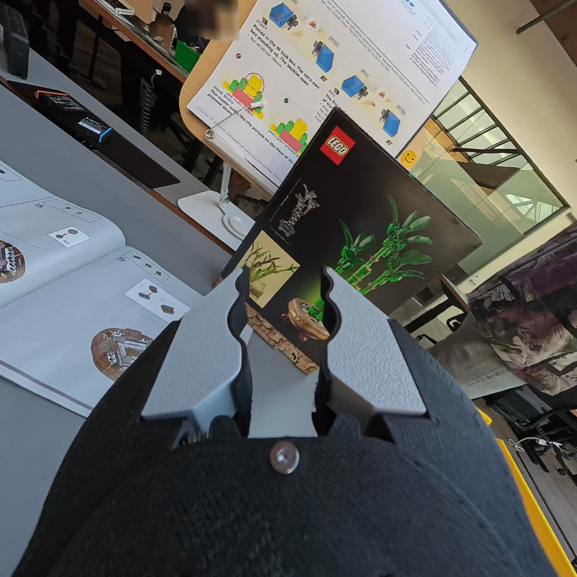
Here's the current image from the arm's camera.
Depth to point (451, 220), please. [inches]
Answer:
9.0 inches
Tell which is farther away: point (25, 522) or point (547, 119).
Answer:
Point (547, 119)
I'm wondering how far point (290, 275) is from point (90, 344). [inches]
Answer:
8.2 inches
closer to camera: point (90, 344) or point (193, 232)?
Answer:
Point (90, 344)
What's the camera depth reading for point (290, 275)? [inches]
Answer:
11.9 inches
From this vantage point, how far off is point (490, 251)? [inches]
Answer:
157.1 inches
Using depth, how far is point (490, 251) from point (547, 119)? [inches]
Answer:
70.4 inches
